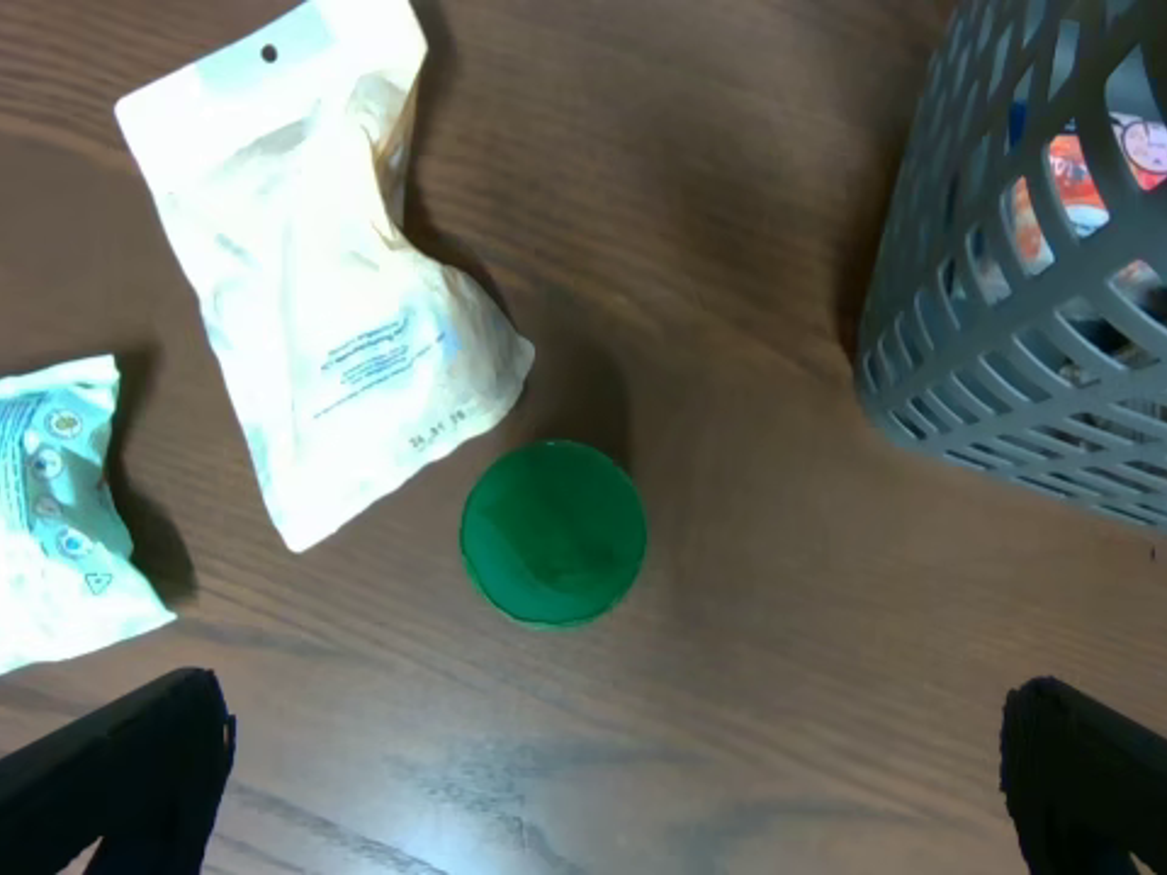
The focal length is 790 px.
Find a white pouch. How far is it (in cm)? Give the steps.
Pixel: (54, 599)
Endpoints: (1, 381), (66, 658)
Apparent size = √((66 - 1)² + (658 - 381)²) = 285 px
Actual size ≈ 11.6 cm
Distance = focal length · actual size / apparent size = 790 · 11.6 / 285 = 32.2 cm
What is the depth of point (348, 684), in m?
0.34
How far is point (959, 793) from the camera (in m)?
0.35
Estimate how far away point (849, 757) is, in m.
0.35
